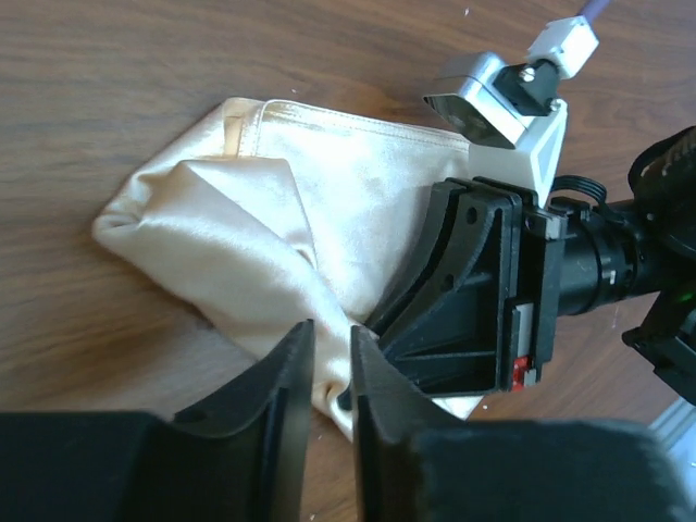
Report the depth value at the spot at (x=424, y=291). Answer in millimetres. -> 201 millimetres
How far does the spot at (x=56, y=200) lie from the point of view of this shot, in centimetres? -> 14.9 centimetres
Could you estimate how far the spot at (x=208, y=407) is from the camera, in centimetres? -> 7.6 centimetres
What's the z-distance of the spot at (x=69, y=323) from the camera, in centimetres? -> 15.6 centimetres
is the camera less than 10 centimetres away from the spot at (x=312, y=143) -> No
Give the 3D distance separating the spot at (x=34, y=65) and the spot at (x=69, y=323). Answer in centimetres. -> 9.0 centimetres
